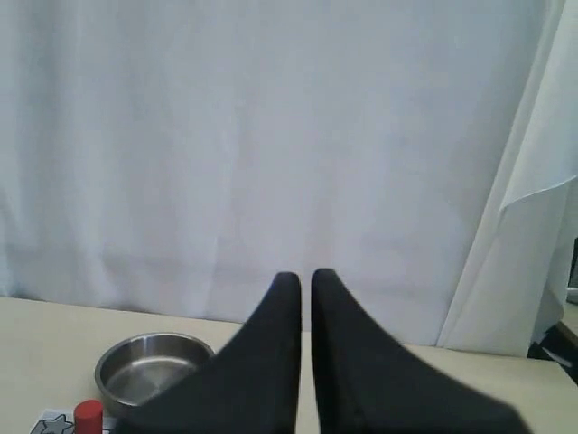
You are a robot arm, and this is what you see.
What is the distance between the camera and the bowl at pixel <107, 372>? Roughly is fine. Reply in plain English.
The distance between the lens and the bowl at pixel <107, 372> is 0.69 metres.
Check whether point <329, 359> lies at a greater depth than point <80, 15>. Return a boolean.
False
In three-dimensional space, how far apart are the bowl at pixel <107, 372> and point <435, 38>? Roughly is fine. Reply in plain English.
Point <435, 38> lies at a distance from the bowl at pixel <107, 372> of about 0.74 metres.
So how far away from us is point <421, 171> in this picture? Roughly is fine. Reply in plain English.
The distance between the lens and point <421, 171> is 0.80 metres.
